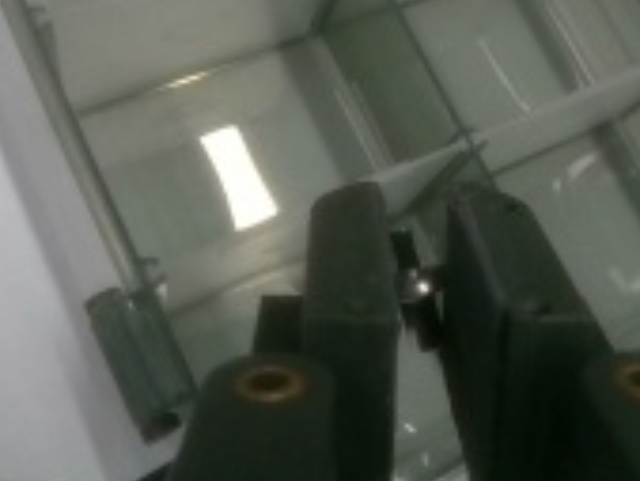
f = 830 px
> What's the camera depth reading for the surface at <479, 54>?
a) 203 mm b) 379 mm
a
> In terms of distance from the camera, does the surface at <604, 179> exceed the surface at <39, 270>?
a) Yes b) No
a
> Give an estimate of the distance between the surface at <1, 251> and the surface at <479, 54>.
a) 120 mm b) 66 mm
a
> What's the distance to the surface at <85, 282> from the camera position?
a) 170 mm b) 372 mm
a
> Quick one: depth of the surface at <1, 251>?
a) 169 mm b) 95 mm
a
> Using depth, how far is the surface at <13, 278> from the surface at <39, 270>? Use mm.
5 mm.
> Find the depth of the surface at <13, 278>.
a) 331 mm b) 168 mm
b
> Can you tell if the surface at <47, 365> is more than 70 mm away from the camera?
a) Yes b) No
a
